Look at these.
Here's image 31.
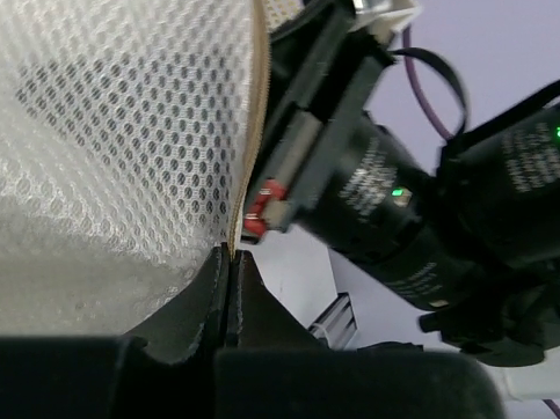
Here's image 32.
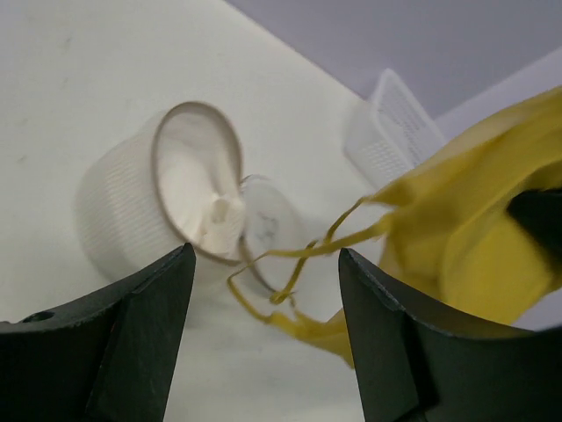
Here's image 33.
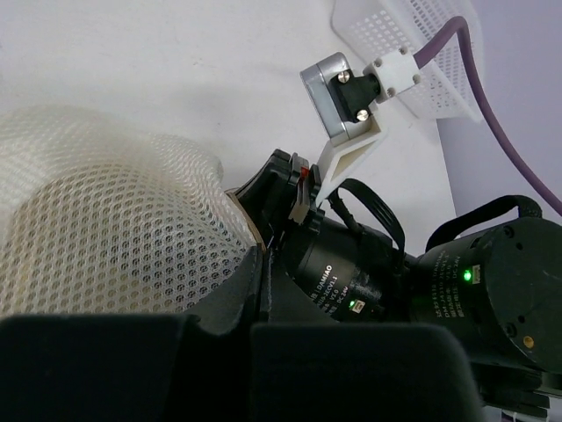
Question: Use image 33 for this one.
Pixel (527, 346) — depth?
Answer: 120 millimeters

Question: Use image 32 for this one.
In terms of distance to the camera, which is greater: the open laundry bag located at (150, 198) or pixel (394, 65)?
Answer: pixel (394, 65)

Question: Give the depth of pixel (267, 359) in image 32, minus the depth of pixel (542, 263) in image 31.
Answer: 184 millimeters

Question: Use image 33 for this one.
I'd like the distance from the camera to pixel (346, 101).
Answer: 158 millimeters

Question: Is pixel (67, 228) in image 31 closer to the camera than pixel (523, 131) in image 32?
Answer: yes

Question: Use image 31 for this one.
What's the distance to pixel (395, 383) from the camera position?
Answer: 33 millimeters

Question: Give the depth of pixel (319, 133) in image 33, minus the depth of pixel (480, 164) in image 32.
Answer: 310 millimeters

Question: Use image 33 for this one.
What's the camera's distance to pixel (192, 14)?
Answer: 363 millimeters

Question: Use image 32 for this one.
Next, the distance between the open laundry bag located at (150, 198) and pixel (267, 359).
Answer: 256 millimeters

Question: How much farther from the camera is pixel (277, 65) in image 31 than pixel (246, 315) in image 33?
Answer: 95 millimeters

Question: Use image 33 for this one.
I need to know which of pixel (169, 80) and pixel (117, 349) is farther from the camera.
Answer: pixel (169, 80)

